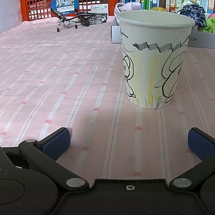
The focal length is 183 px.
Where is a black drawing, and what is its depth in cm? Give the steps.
Location: (162, 48)
Edges: (137, 49), (183, 44)
Size in the image = sqrt((183 - 137)^2 + (49 - 44)^2) = 46 px
Physical size: about 4.1 cm
Depth = focal length * physical size / size in the image = 183 * 4.1 / 46 = 16.3 cm
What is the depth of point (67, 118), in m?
0.174
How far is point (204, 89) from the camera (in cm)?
22.3
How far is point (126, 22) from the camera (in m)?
0.147
